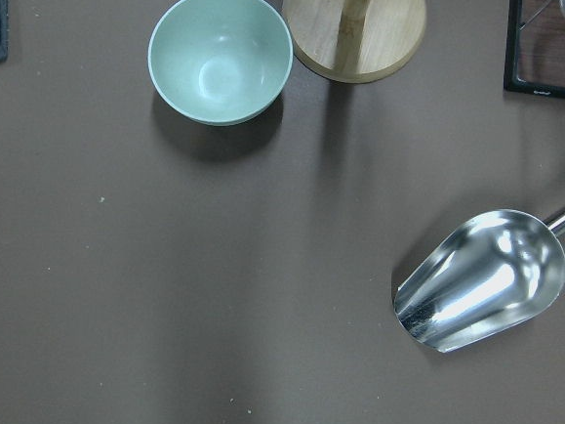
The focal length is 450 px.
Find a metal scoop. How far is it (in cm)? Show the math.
Location: (494, 274)
Endpoints: (463, 224), (508, 327)
Size in the image = √((508 − 463)² + (327 − 224)²) = 112 px
True size ≈ 9.7 cm
Distance = focal length × true size / size in the image = 450 × 9.7 / 112 = 39.0 cm
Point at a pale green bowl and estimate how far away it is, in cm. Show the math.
Location: (221, 44)
Endpoints: (157, 24), (282, 86)
Size in the image = √((282 − 157)² + (86 − 24)²) = 140 px
True size ≈ 13.2 cm
Distance = focal length × true size / size in the image = 450 × 13.2 / 140 = 42.4 cm
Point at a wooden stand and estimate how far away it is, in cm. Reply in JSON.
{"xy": [353, 14], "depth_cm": 45.2}
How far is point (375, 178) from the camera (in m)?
0.447
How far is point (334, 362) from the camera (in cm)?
41.7
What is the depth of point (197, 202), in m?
0.449
